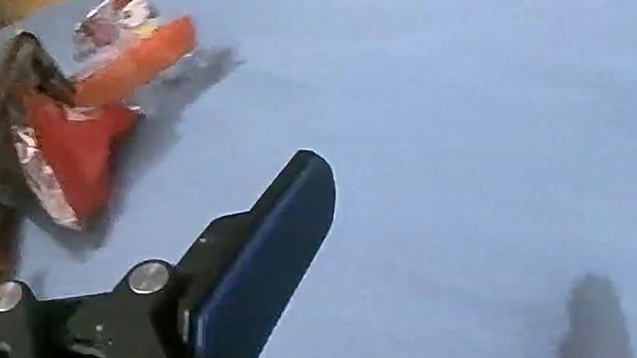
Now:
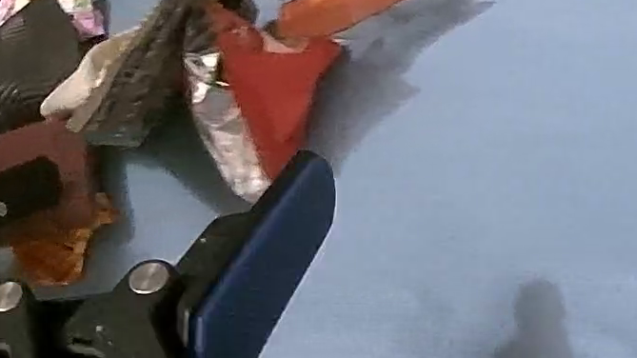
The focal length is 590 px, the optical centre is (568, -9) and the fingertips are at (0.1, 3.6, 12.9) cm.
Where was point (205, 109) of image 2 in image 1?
[33, 167]
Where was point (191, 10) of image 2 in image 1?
[10, 96]
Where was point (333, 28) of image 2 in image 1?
[116, 96]
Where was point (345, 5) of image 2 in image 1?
[121, 78]
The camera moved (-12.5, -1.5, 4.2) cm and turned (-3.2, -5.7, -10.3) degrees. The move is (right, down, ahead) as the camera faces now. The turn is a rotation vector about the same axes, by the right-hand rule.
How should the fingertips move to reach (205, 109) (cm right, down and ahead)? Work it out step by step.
Match in image 1: (33, 167)
Lens distortion: too large to triangulate
Depth: about 16.7 cm
Right of the camera: about -12.1 cm
Down from the camera: about 3.9 cm
Offset = (right, down, depth) - fingertips = (-12.1, 3.9, 16.7) - (0.1, 3.6, 12.9) = (-12.2, 0.3, 3.8) cm
Is that point where the fingertips would close? no
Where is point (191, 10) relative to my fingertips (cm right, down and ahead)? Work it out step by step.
Match in image 1: (10, 96)
Lens distortion: too large to triangulate
Depth: about 16.5 cm
Right of the camera: about -12.4 cm
Down from the camera: about 0.7 cm
Offset = (right, down, depth) - fingertips = (-12.4, 0.7, 16.5) - (0.1, 3.6, 12.9) = (-12.5, -2.9, 3.6) cm
Is that point where the fingertips would close? no
